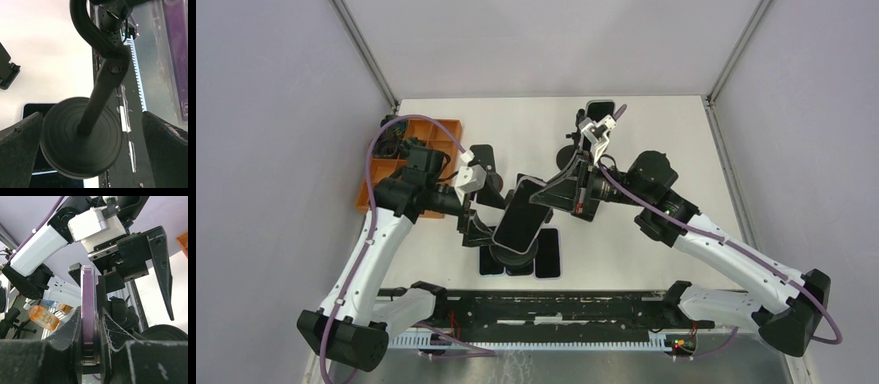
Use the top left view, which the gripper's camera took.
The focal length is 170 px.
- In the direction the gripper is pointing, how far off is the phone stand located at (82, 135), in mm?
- I'd say 13 millimetres.
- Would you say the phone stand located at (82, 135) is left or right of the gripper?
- The phone stand located at (82, 135)? left.
